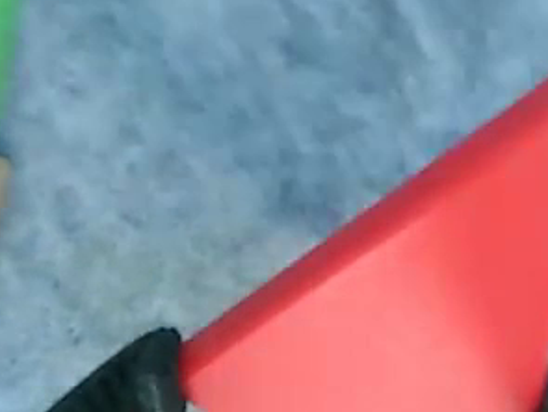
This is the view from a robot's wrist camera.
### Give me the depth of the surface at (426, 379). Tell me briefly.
0.109 m, roughly.

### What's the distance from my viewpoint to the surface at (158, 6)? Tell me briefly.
Roughly 0.125 m from the viewpoint.

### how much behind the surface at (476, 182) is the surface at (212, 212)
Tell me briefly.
About 0.048 m further away.

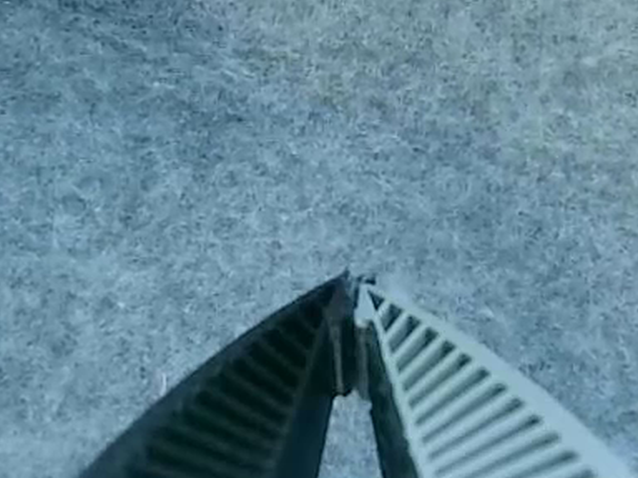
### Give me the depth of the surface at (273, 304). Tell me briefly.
0.189 m, roughly.

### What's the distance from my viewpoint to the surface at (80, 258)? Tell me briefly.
Roughly 0.191 m from the viewpoint.

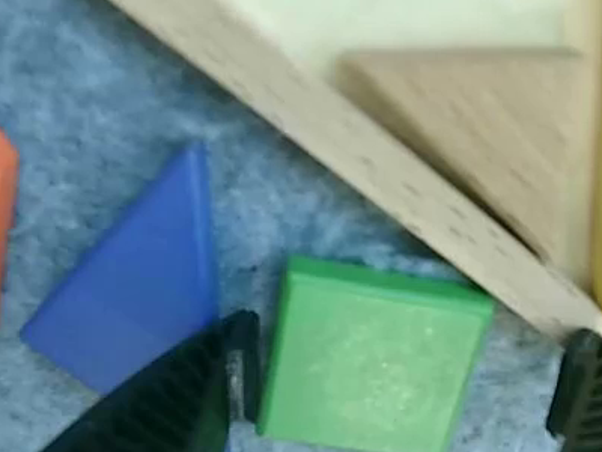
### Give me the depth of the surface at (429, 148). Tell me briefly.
0.101 m, roughly.

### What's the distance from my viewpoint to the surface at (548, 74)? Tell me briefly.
Roughly 0.098 m from the viewpoint.

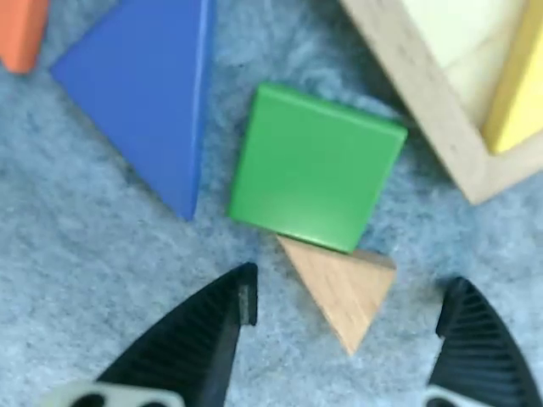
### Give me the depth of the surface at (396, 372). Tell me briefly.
0.133 m, roughly.

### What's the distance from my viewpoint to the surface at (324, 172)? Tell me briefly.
Roughly 0.090 m from the viewpoint.

